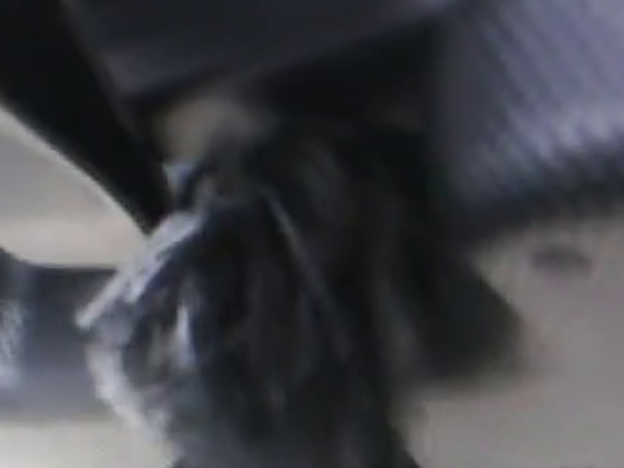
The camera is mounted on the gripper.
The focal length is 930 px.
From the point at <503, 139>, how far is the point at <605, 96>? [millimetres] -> 9
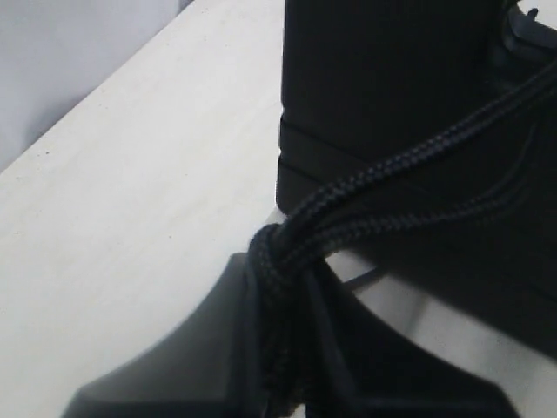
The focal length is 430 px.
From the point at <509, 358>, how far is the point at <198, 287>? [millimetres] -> 215
